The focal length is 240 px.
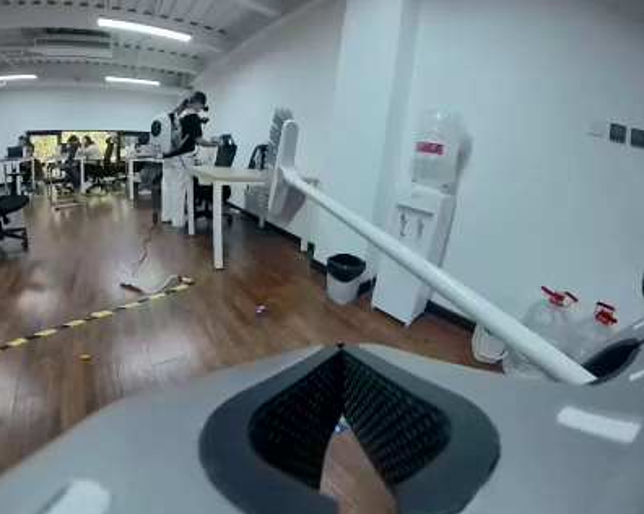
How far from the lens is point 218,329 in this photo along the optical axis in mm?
1318

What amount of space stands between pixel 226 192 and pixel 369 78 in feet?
7.210

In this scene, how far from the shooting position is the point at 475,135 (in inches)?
48.08

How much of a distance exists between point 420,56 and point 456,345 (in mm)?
1975

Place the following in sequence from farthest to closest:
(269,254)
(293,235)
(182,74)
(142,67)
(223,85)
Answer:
(182,74), (142,67), (223,85), (293,235), (269,254)

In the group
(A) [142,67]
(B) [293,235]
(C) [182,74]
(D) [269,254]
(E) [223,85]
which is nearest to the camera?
(D) [269,254]

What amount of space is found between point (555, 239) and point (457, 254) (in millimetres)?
594

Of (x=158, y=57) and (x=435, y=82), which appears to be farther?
(x=158, y=57)

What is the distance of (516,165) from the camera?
1097 millimetres

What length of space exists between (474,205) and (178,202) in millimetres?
2951

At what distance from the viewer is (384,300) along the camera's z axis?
5.297 feet

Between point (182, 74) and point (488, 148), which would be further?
point (182, 74)

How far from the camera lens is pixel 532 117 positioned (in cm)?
96.3

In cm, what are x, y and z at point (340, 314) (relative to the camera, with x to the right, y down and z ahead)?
(12.0, 37.9, 159.5)

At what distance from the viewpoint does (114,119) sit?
14.755 ft

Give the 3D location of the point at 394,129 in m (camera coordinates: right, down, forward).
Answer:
(0.487, -0.857, 1.473)

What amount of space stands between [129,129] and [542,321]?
25.992 feet

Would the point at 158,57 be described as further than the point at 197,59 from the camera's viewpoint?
No

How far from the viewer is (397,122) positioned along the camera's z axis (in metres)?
1.465

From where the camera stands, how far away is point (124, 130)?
15.079 feet

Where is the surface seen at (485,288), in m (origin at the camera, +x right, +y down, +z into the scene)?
(1.021, 0.222, 1.370)

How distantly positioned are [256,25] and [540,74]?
3689mm

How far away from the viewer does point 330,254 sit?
198.2 centimetres
